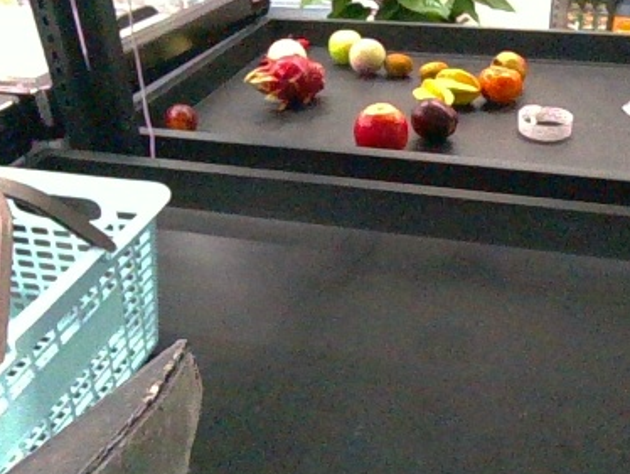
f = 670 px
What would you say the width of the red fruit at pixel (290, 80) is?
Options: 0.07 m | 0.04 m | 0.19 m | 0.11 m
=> 0.11 m
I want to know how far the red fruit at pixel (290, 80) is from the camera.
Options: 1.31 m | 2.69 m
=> 1.31 m
